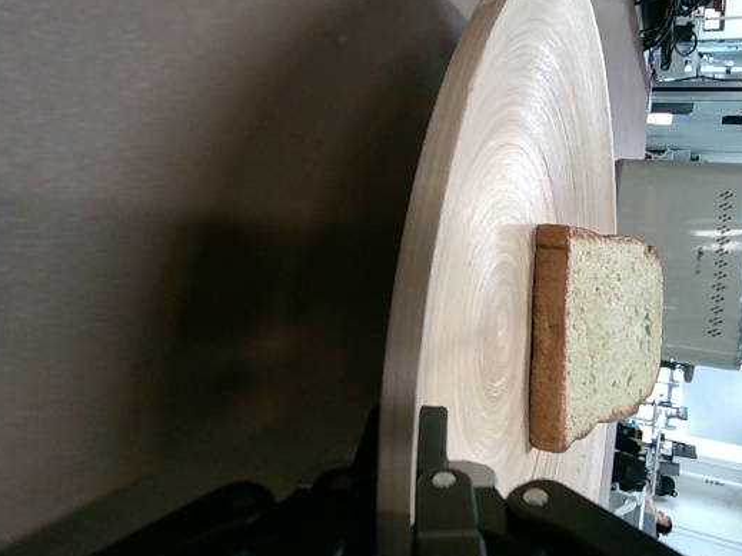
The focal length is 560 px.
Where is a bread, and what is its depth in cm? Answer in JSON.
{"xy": [596, 338], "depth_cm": 29.9}
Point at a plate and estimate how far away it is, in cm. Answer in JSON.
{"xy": [511, 166], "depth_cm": 23.3}
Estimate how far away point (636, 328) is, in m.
0.333
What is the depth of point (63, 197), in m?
0.097
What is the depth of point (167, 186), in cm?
11.6
